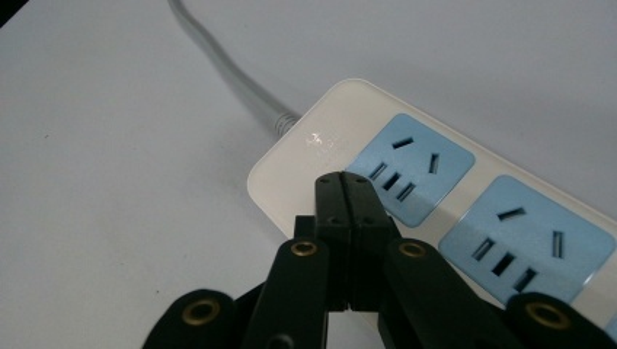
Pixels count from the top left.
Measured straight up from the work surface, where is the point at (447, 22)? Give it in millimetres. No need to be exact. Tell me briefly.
It's 0 mm up.
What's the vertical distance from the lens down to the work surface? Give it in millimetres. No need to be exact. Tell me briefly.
The camera is at 137 mm.
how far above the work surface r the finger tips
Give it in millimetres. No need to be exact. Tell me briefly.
I'd estimate 35 mm.
